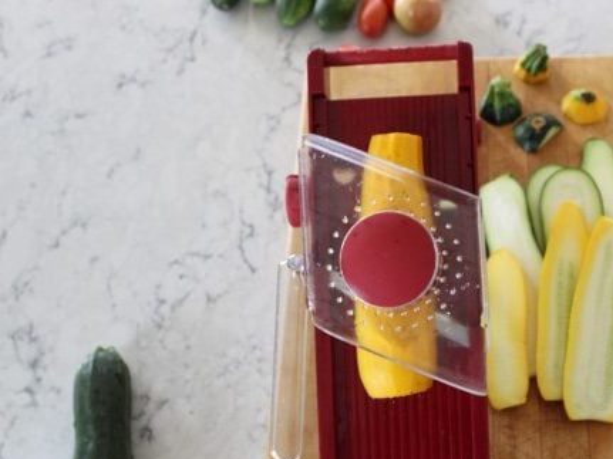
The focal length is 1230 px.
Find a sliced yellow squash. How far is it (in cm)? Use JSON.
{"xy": [394, 323], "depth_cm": 80.8}
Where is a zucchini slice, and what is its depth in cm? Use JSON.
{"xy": [602, 327], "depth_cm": 93.7}
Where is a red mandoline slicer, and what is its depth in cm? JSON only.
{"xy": [440, 427], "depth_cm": 85.7}
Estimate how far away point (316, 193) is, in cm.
83.0
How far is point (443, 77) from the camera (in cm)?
104.2
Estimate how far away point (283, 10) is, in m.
1.118
